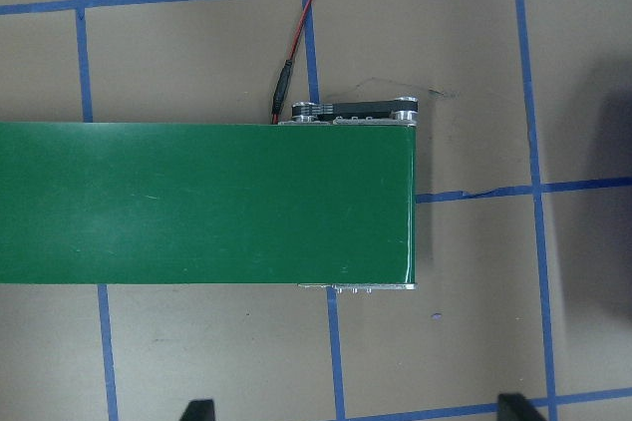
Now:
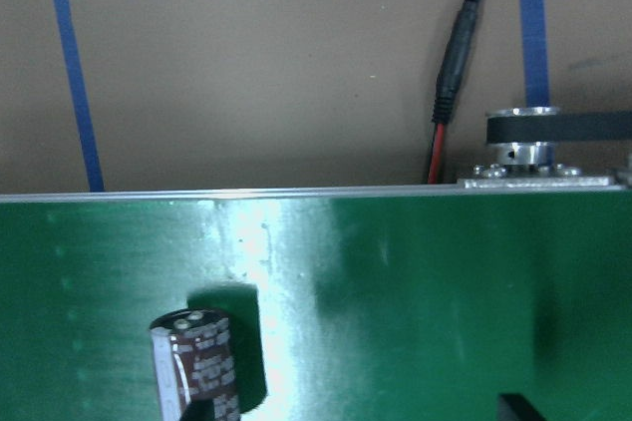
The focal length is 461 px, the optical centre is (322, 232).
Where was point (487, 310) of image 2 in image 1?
[289, 171]
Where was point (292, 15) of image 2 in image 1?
[209, 62]
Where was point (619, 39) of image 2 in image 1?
[344, 86]
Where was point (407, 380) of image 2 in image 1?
[259, 203]
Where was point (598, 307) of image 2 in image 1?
[327, 168]
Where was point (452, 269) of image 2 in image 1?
[276, 155]
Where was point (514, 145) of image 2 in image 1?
[301, 116]
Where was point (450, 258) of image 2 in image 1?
[275, 151]
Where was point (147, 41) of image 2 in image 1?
[130, 65]
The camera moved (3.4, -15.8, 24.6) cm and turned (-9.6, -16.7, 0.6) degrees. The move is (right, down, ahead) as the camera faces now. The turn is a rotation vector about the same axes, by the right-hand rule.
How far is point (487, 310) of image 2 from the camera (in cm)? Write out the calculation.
In image 1: (289, 171)
Lens distortion: small
Corrected for the turn = (289, 171) rotated by (9.6, 16.7, -0.6) degrees = (426, 87)
Shift in y = 87 − 310 = -223 px
Pixels from centre = 87 − 232 = -145 px
Depth = (focal length × move down − pixels from centre × move ahead) / shift = (461 × (-15.8) − (-145) × 24.6) / (-223) = (-7283.8 − (-3567)) / (-223) = -3716.8 / (-223) = 16.7 cm
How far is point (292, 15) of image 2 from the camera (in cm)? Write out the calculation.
In image 1: (209, 62)
Lens distortion: small
Corrected for the turn = (209, 62) rotated by (9.6, 16.7, -0.6) degrees = (340, -25)
Shift in x = 340 − 292 = 48 px
Pixels from centre = 340 − 322 = 18 px
Depth = (focal length × move right − pixels from centre × move ahead) / shift = (461 × 3.4 − 18 × 24.6) / 48 = (1567.4 − 442.8) / 48 = 1124.6 / 48 = 23.4 cm
